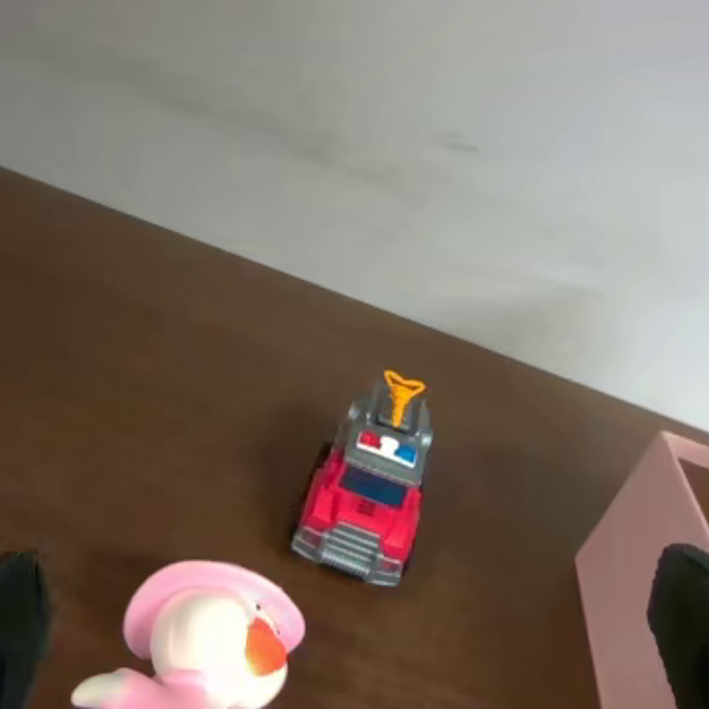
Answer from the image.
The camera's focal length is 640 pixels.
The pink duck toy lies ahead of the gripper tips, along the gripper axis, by 9cm.
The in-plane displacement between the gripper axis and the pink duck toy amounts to 5cm left and 11cm down.
